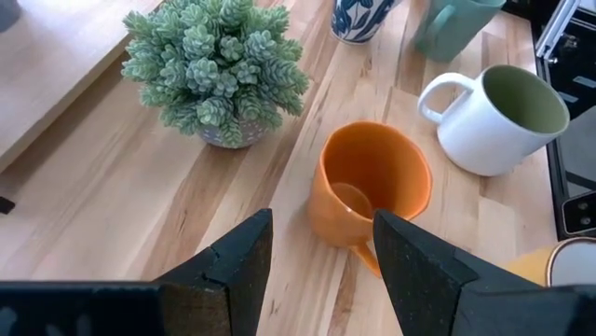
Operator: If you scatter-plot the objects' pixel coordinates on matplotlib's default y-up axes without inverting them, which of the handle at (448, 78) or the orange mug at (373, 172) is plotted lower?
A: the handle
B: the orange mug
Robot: A
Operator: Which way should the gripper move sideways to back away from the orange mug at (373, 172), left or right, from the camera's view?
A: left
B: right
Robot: A
